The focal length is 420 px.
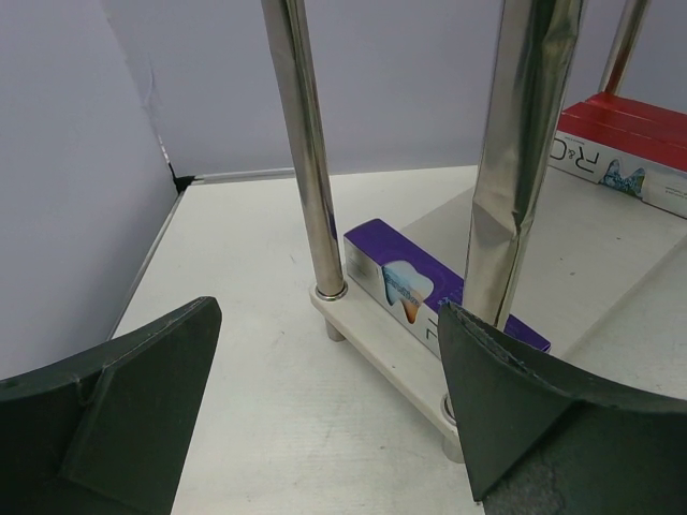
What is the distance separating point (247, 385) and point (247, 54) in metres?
0.438

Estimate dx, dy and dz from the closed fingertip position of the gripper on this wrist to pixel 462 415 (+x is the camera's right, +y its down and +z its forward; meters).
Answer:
(0.040, 0.028, -0.027)

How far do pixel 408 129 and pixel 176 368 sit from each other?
0.600 metres

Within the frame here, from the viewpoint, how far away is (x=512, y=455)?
89 millimetres

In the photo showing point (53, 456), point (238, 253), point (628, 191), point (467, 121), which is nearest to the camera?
point (53, 456)

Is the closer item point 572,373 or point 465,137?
point 572,373

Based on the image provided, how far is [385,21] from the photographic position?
54.1cm

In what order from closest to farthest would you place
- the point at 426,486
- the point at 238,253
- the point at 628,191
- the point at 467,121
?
the point at 426,486 → the point at 628,191 → the point at 238,253 → the point at 467,121

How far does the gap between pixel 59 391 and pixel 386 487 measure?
312 mm

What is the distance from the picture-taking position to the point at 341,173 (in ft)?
2.291

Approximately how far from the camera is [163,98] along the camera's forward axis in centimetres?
61.6

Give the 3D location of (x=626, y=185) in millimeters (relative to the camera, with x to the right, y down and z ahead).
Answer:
(303, -82, 443)

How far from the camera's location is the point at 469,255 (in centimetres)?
19.9

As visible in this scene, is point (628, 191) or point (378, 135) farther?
point (378, 135)

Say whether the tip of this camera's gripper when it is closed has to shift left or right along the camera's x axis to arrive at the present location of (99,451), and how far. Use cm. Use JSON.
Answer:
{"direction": "left", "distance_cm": 3.8}

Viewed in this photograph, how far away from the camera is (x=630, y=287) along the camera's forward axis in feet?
1.184

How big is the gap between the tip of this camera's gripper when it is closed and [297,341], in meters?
0.298

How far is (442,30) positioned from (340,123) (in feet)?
0.616

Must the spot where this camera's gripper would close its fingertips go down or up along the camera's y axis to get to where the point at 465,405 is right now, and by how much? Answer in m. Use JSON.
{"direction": "down", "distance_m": 0.023}

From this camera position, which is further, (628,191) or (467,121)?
(467,121)

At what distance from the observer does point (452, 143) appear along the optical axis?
25.93 inches

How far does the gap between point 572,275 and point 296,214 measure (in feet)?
1.190

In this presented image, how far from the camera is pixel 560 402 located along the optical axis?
71 millimetres

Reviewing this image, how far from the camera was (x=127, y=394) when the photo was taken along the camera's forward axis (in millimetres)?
84

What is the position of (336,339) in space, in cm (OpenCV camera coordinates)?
(-0.5, 7.8, 42.8)

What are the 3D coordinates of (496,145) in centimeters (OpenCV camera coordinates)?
(5.8, -4.4, 15.8)

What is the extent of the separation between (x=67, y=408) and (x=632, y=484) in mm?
84
